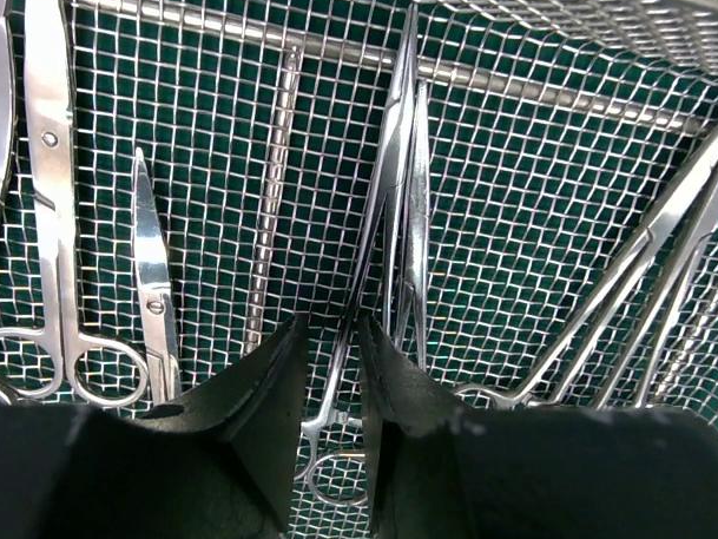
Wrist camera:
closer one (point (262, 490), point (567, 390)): Point (262, 490)
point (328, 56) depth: 11.9 cm
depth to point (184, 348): 15.3 cm
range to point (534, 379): 16.3 cm
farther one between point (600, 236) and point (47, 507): Point (600, 236)
